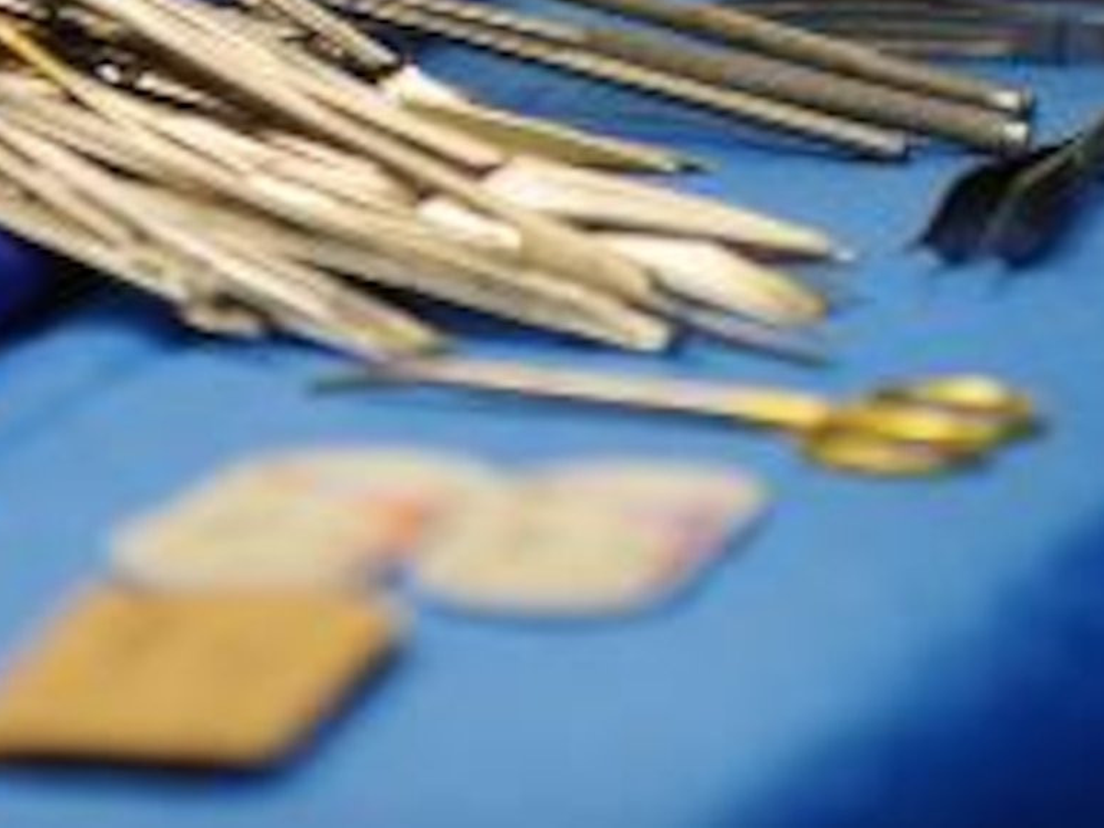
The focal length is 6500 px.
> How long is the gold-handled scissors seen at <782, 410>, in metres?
0.15
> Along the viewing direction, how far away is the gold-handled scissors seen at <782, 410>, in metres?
1.39
